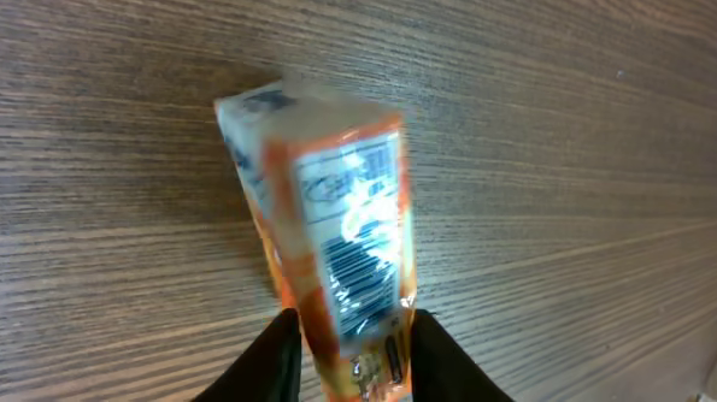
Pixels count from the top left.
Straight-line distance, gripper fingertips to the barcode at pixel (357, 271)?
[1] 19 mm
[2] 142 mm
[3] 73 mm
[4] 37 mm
4
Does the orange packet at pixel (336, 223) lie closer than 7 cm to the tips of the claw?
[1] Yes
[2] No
1
